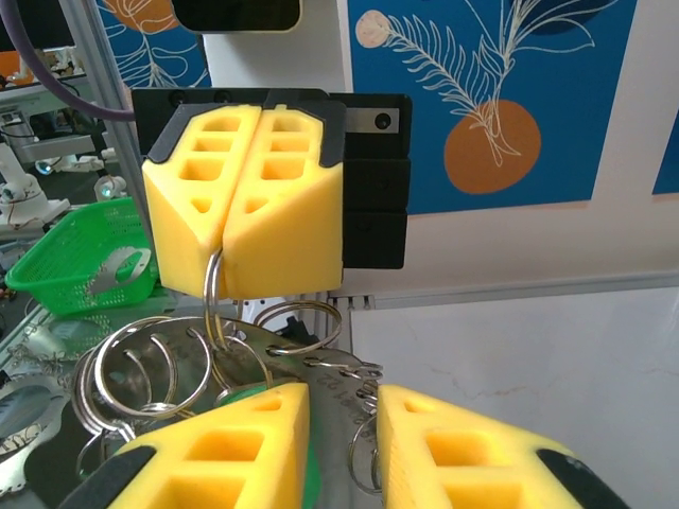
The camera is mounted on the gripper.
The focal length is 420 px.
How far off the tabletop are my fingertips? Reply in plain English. The drop is 38.8 cm.
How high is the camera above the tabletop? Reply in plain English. It's 46.5 cm up.
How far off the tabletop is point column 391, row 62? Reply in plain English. It's 38.4 cm up.
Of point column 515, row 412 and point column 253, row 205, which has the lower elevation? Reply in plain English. It's point column 515, row 412.
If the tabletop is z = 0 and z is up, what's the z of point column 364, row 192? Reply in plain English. Its height is 40.3 cm.
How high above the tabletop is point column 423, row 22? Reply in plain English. It's 43.3 cm up.
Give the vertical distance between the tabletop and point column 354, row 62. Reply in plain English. Its height is 38.8 cm.
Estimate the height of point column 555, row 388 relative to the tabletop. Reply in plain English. It's 0.0 cm up.
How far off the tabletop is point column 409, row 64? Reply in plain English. Its height is 37.8 cm.
